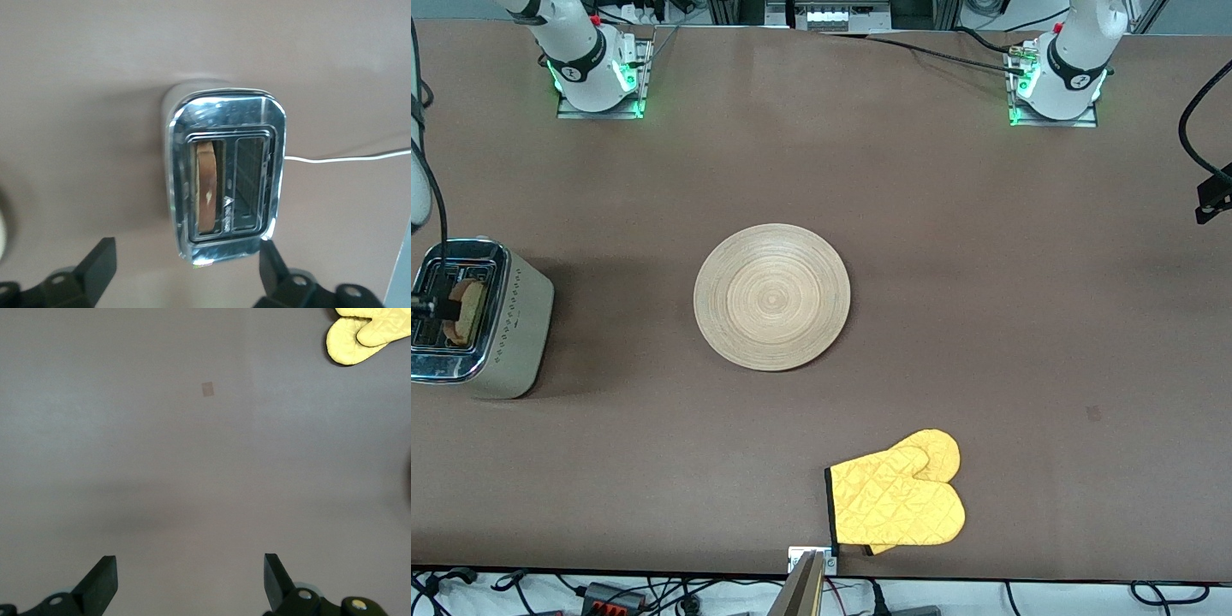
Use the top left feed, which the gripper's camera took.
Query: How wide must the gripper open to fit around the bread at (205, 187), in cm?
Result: 2.2 centimeters.
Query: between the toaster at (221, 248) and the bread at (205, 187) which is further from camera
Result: The toaster.
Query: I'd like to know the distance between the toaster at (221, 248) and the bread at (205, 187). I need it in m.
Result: 0.112 meters.
